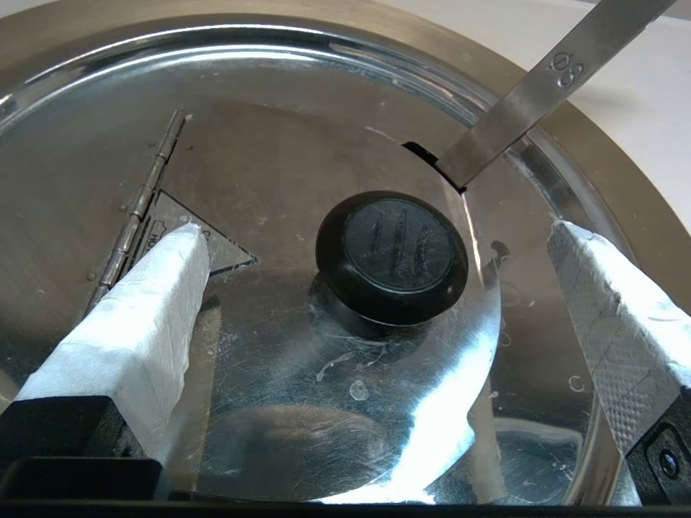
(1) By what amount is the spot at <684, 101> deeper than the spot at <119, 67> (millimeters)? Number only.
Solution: 51
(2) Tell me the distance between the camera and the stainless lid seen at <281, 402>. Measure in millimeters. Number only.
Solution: 134
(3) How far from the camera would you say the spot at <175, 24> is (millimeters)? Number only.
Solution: 187
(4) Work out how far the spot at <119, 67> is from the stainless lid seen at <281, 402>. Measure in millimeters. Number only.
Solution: 143
